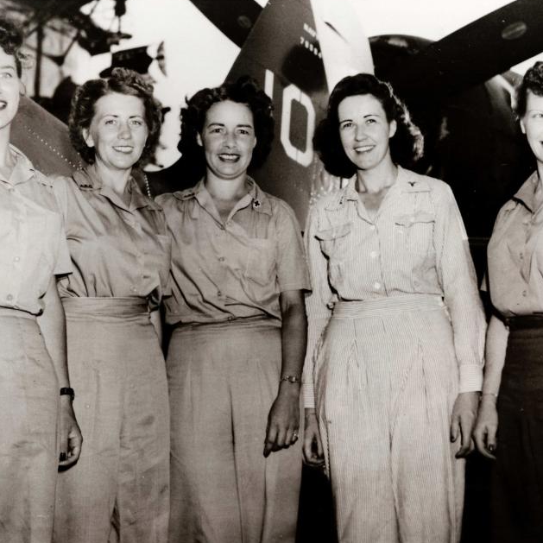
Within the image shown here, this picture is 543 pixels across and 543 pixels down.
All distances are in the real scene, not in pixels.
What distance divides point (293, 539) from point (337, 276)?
975mm

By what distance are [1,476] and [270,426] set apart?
3.09 feet

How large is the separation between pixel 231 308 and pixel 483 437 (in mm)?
1019

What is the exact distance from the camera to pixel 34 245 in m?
2.56

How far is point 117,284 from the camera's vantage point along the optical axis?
2683 millimetres

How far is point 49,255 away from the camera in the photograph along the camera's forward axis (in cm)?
259

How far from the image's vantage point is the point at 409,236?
9.07 feet

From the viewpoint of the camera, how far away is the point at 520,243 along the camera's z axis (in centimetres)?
269

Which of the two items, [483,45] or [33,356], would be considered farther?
[483,45]

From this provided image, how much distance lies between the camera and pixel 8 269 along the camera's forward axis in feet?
8.12

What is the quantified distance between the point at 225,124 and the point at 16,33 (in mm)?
848

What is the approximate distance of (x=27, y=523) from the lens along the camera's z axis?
246cm

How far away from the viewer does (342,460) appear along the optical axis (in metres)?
2.66

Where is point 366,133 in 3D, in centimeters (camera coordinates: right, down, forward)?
(36, -53, 285)

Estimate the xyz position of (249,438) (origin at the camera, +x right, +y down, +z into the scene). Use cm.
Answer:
(-8, 62, 274)

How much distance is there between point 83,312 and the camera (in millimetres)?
2667

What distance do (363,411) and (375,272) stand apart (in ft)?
1.65

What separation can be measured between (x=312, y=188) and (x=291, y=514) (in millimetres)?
1297

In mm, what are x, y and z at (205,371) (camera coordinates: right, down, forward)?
(-243, 371, 2756)

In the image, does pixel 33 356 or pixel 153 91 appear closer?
pixel 33 356
